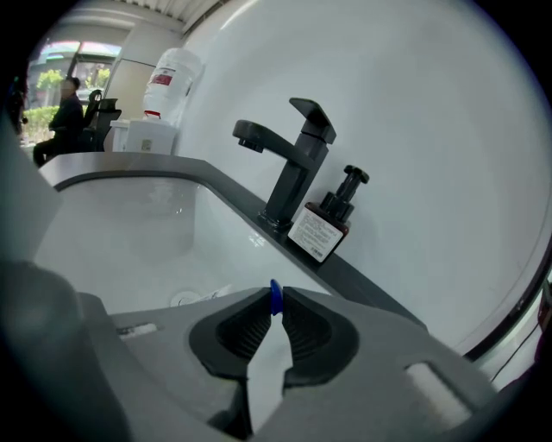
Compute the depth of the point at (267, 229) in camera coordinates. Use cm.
20.1 cm
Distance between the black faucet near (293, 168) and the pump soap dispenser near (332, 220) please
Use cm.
9.0 cm
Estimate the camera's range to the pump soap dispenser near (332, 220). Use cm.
15.4 cm
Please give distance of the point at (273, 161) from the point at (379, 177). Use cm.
22.1 cm
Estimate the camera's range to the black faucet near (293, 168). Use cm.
17.8 cm
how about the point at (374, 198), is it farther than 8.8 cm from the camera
Yes
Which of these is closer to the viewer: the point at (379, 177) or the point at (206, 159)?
The point at (379, 177)
